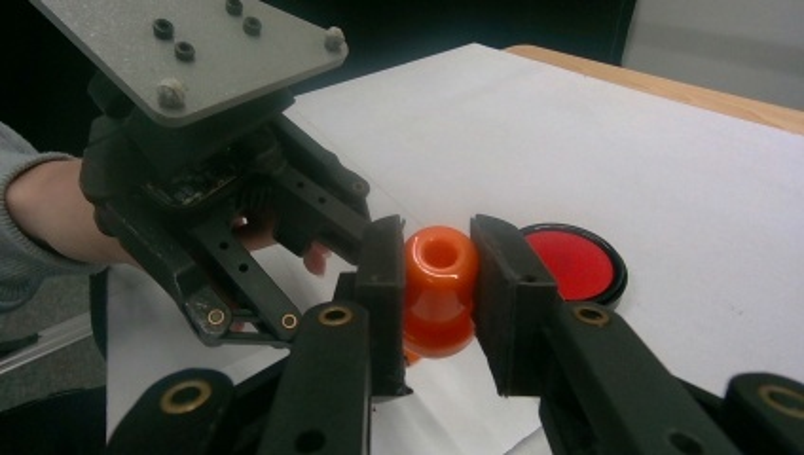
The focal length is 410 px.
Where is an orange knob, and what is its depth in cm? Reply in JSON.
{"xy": [438, 251], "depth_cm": 9.8}
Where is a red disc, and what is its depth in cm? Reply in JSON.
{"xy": [577, 260], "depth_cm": 22.5}
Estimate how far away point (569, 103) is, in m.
0.411
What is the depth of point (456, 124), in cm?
40.3
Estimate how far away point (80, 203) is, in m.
0.160
